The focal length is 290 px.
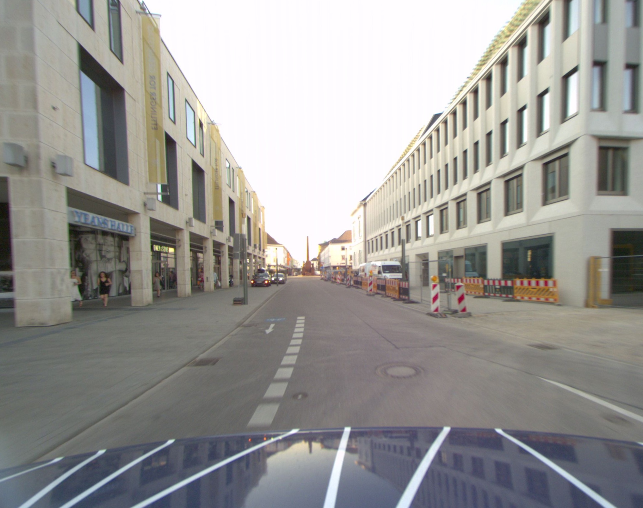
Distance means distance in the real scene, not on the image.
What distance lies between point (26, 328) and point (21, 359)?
355 cm

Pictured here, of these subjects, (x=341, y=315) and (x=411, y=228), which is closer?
(x=341, y=315)

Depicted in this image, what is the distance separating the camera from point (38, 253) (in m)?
9.12

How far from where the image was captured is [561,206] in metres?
11.6

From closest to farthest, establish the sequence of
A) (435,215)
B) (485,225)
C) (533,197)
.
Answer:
(533,197) < (485,225) < (435,215)

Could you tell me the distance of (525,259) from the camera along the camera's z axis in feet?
118

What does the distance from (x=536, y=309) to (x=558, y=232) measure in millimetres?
3390

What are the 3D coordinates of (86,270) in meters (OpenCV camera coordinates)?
(-11.41, 0.91, 15.65)

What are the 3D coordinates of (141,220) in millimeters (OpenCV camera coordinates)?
(-8054, -1418, 14407)

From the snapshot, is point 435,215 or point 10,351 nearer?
point 10,351

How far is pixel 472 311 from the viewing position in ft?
36.6

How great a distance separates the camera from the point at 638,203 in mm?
10583

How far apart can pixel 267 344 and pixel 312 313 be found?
492 centimetres

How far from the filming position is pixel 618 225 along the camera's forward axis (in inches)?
406

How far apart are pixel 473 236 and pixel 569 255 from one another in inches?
274

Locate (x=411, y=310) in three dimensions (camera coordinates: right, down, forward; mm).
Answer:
(3927, 2419, 12123)

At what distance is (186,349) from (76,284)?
9.75 metres

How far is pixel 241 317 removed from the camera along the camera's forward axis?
11378 millimetres

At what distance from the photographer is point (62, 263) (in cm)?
977

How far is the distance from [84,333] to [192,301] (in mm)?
8767

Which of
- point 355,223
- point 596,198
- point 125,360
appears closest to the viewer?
point 125,360

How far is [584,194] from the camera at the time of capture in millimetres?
10391

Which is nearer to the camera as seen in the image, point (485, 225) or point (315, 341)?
point (315, 341)
